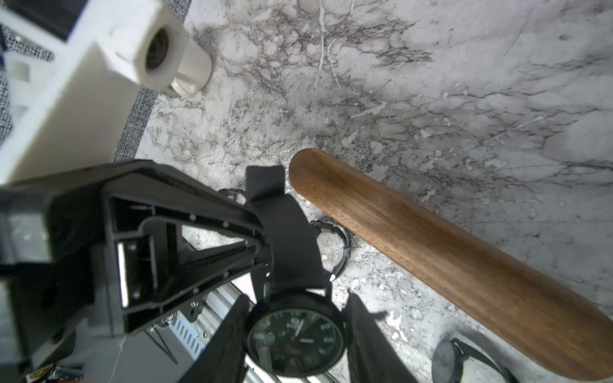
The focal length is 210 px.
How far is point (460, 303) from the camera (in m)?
0.162
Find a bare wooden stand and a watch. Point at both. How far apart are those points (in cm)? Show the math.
Bare wooden stand: pixel (550, 323), depth ≈ 13.8 cm
Watch: pixel (294, 327), depth ≈ 8.2 cm
Gap across the image ≈ 16.7 cm
Depth gap = 13.8 - 8.2 = 5.6 cm
Straight-line distance = √(gap across the image² + depth gap²) = √(16.7² + 5.6²) = 17.6 cm
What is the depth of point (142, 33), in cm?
7.6
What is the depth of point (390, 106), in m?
0.282
